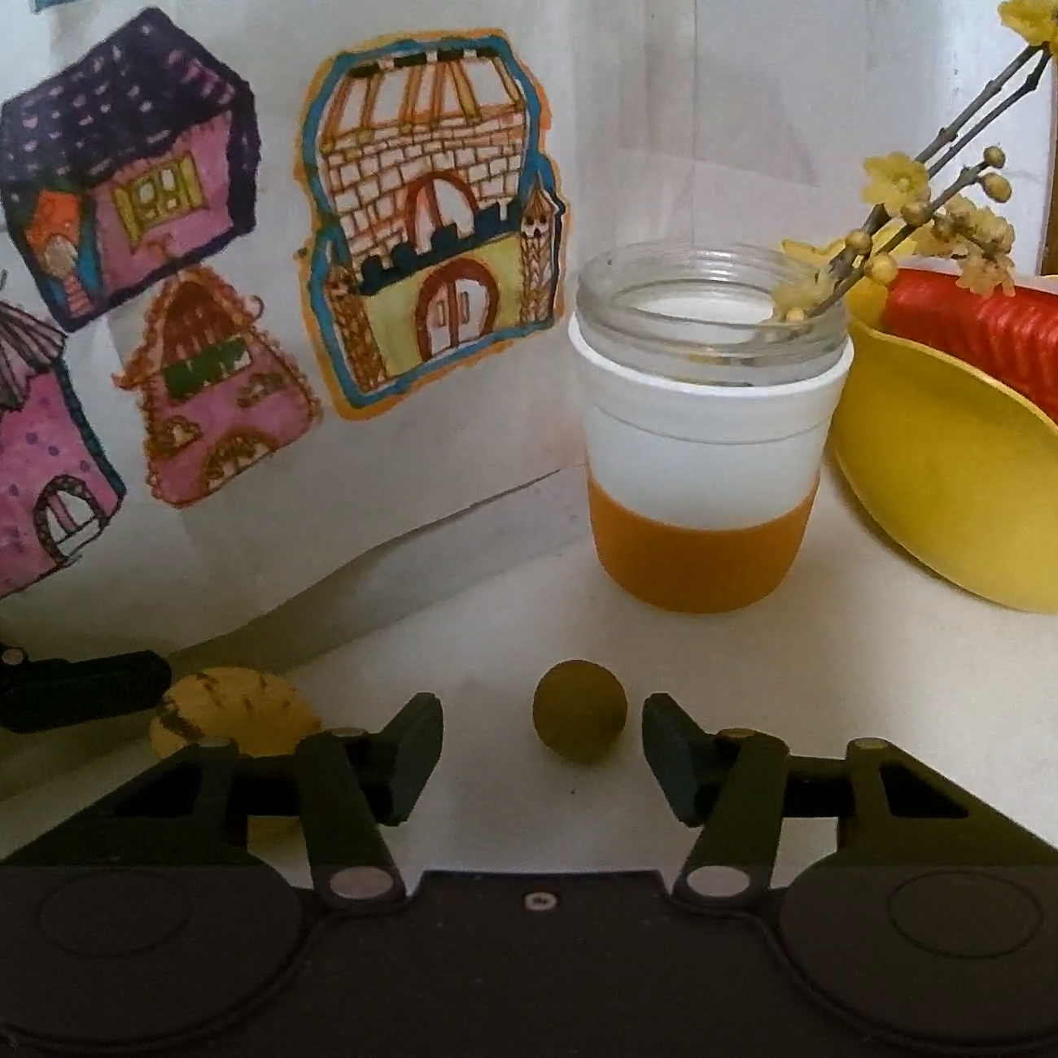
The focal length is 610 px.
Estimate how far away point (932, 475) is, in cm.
16.3
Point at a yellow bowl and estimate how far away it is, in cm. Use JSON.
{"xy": [982, 505], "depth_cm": 15.2}
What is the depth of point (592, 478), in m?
0.20
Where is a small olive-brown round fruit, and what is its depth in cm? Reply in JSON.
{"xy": [579, 710], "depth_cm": 16.1}
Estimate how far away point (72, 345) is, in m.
0.10
